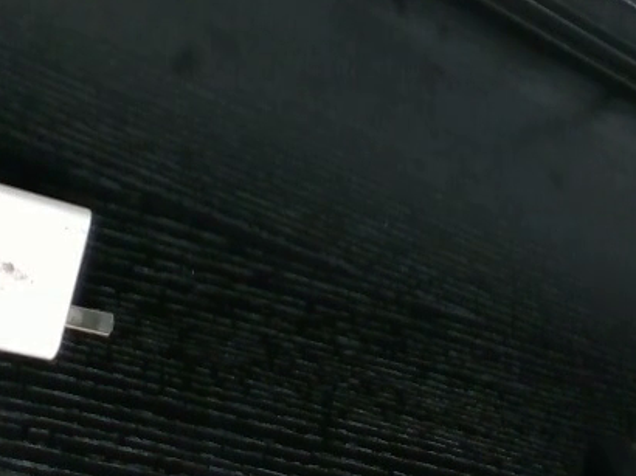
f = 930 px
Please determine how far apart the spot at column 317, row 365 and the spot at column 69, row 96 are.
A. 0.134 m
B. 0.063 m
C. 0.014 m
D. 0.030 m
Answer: A.
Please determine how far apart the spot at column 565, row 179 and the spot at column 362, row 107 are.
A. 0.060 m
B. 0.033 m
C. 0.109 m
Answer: C.
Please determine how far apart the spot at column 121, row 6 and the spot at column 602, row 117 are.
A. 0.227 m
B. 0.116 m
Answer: A.
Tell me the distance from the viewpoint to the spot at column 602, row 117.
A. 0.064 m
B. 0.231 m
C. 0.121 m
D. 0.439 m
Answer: D.
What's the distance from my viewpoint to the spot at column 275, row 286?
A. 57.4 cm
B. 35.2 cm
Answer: B.
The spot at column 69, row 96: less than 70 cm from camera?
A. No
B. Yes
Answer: B.
